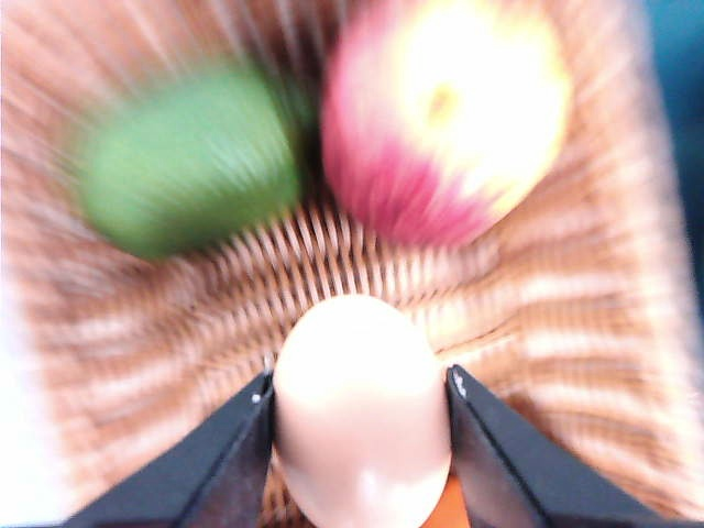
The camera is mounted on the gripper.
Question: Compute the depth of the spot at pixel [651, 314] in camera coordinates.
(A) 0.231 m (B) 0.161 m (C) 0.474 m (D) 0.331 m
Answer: (B)

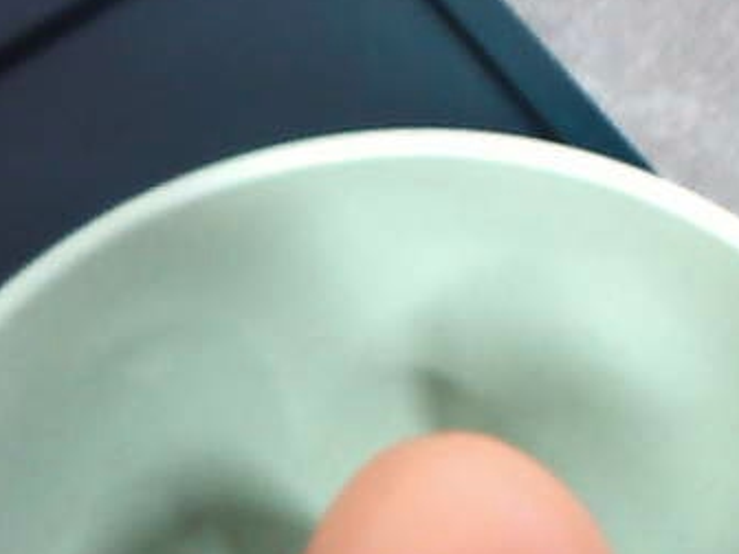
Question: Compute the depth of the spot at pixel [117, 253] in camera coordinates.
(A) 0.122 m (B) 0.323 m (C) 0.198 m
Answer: (A)

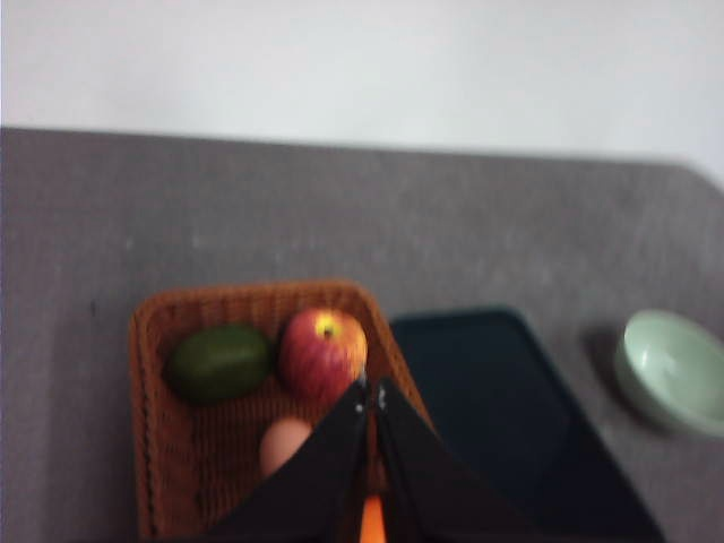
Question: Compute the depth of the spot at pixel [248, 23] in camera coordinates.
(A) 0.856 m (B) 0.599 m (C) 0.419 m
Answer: (B)

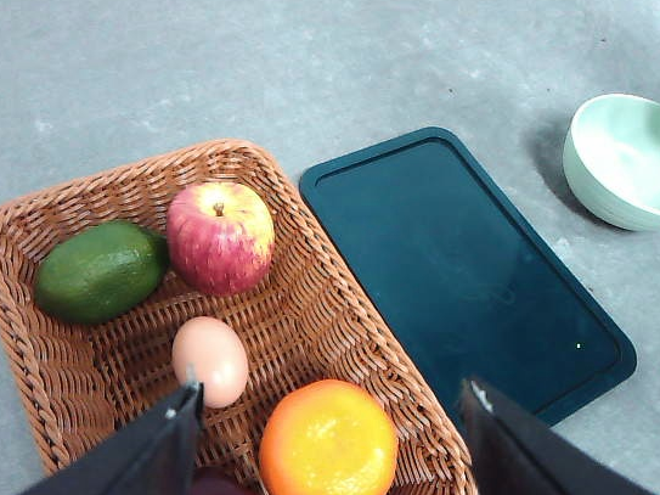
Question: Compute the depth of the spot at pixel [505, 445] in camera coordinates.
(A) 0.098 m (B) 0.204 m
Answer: (A)

